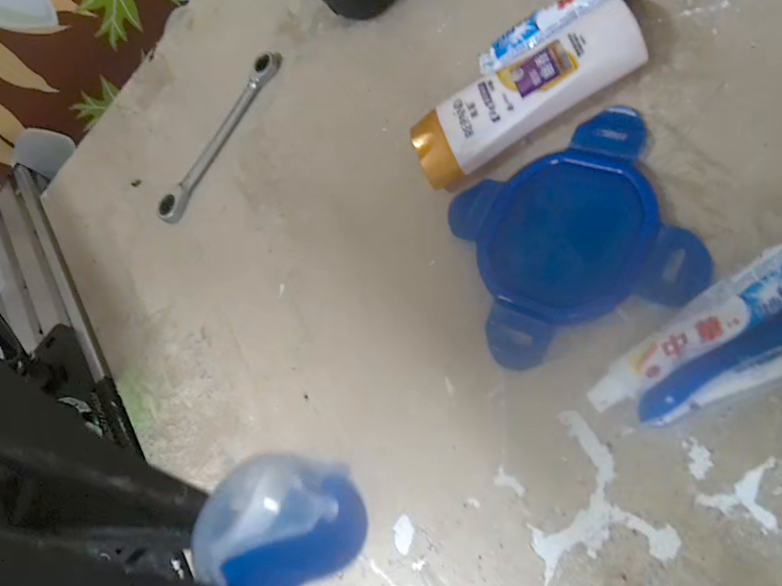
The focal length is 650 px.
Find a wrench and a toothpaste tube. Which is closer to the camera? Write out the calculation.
Wrench: pixel (269, 61), depth ≈ 46.9 cm
Toothpaste tube: pixel (538, 29), depth ≈ 34.2 cm
Depths: 34.2 < 46.9
Closer to the camera: toothpaste tube
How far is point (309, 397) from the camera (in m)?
0.381
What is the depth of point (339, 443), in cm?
36.2
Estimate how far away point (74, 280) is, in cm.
53.9
